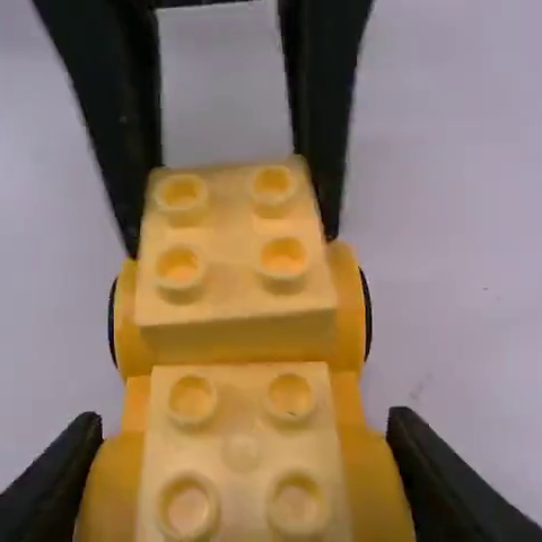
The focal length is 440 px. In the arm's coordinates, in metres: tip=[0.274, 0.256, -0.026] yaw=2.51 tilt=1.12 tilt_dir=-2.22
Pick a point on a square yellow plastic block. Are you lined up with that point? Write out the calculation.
Square yellow plastic block: at (232, 216)
Where the gripper would land if lowered vertically: (253, 438)
Gap right in the image ≈ -0.003 m
Gap up in the image ≈ 0.028 m
Image right, in the arm's axes = (cos(yaw), sin(yaw)) = (cos(2.51), sin(2.51)) = (-0.807, 0.590)
Image up, in the arm's axes = (-sin(yaw), cos(yaw)) = (-0.590, -0.807)
Move = gap right × image right + gap up × image up = -0.003 × (-0.807, 0.590) + 0.028 × (-0.590, -0.807) = (-0.014, -0.024) m
Target = tip + move = (0.274, 0.256) + (-0.014, -0.024) = (0.260, 0.232) m
Distance to move = √((-0.014)² + (-0.024)²) = 0.028 m
Lined up (within 0.02 m)? 0.028 ≥ 0.02, so no
